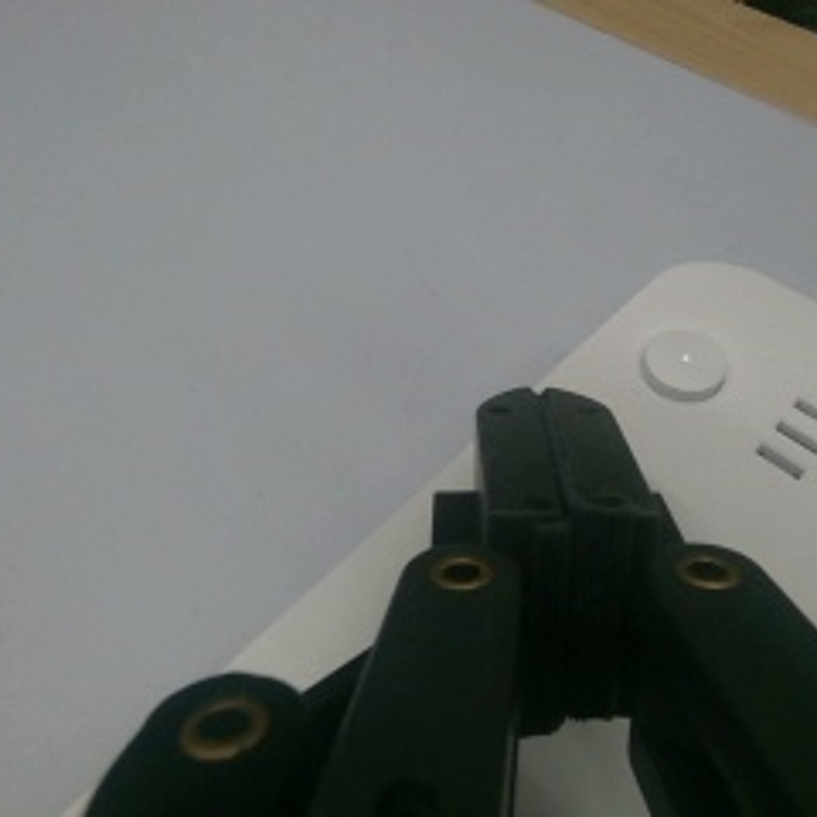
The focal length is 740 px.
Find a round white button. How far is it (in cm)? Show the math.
Pixel: (682, 359)
Edge pixels: (641, 365), (726, 365)
Size in the image = 726 - 641 = 85 px
Physical size: about 1.5 cm
Distance = focal length * physical size / size in the image = 740 * 1.5 / 85 = 13.1 cm
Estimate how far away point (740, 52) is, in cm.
28.2
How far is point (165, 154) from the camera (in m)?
0.220
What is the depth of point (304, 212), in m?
0.205
